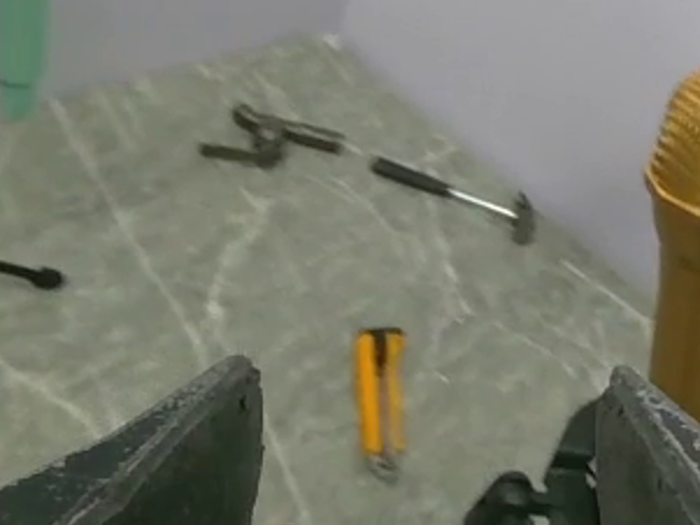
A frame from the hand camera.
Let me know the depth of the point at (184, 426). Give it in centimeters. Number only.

11.4

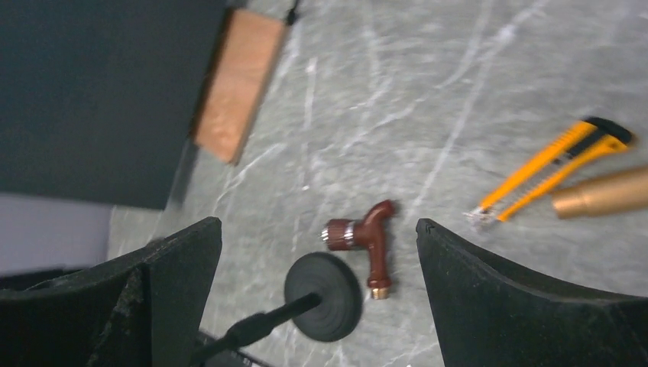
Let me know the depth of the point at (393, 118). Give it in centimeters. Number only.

38.2

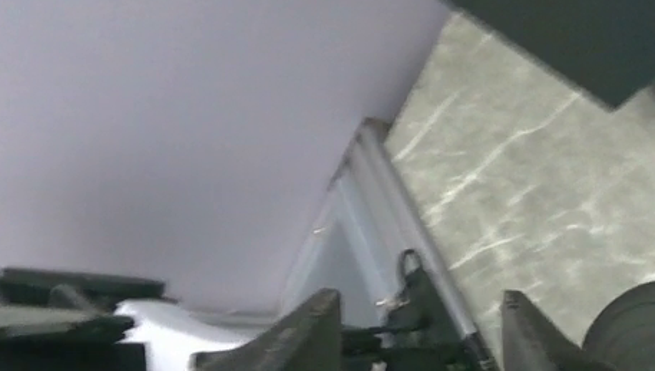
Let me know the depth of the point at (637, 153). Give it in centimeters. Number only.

32.9

